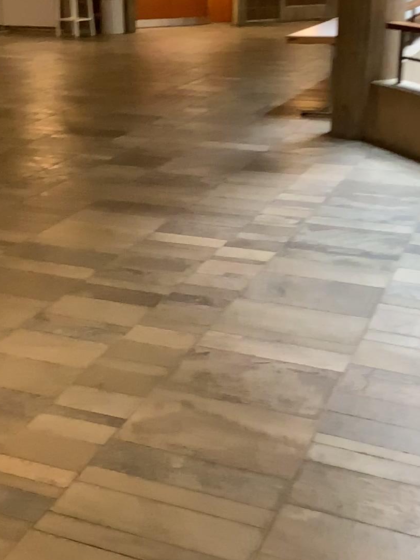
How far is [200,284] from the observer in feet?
12.6

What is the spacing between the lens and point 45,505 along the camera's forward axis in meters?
2.34

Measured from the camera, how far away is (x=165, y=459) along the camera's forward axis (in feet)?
8.40

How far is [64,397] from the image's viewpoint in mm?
2903

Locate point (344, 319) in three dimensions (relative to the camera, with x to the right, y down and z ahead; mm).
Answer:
(563, 165, 3487)

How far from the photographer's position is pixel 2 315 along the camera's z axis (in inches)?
139

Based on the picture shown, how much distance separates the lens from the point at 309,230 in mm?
4544

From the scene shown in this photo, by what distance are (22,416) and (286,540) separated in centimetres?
103

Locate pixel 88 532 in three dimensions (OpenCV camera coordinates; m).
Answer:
(-0.33, 0.68, 2.24)

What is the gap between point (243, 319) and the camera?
137 inches

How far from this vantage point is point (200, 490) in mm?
2419

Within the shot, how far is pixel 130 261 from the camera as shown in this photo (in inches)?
162

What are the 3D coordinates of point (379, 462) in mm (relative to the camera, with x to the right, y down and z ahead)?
(514, 555, 2545)
